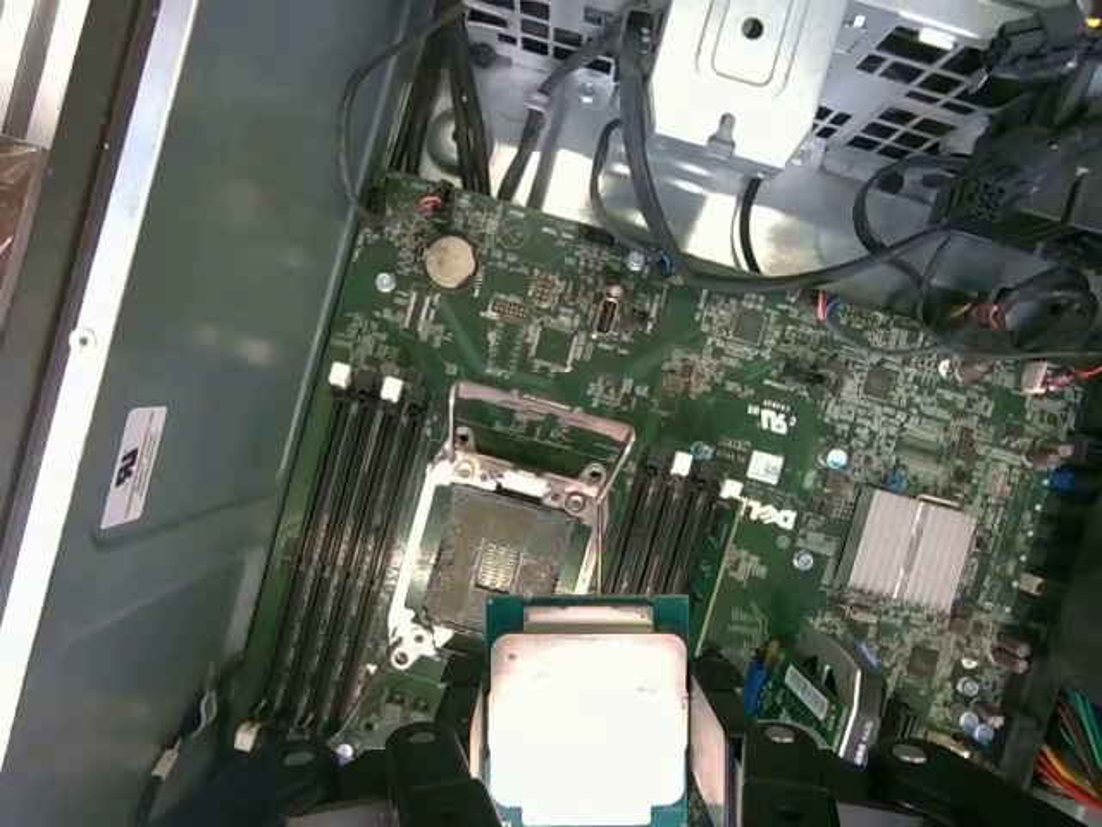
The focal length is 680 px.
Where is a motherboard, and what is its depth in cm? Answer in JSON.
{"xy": [541, 417], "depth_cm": 28.0}
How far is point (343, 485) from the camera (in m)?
0.277
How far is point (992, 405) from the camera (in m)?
0.282
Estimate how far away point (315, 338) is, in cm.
27.1
